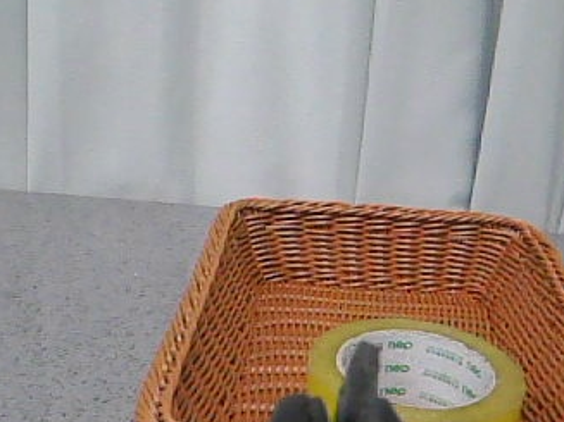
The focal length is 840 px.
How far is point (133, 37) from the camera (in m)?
0.774
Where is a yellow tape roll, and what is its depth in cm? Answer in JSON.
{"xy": [454, 388], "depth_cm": 46.4}
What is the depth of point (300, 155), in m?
0.831
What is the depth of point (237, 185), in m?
0.842
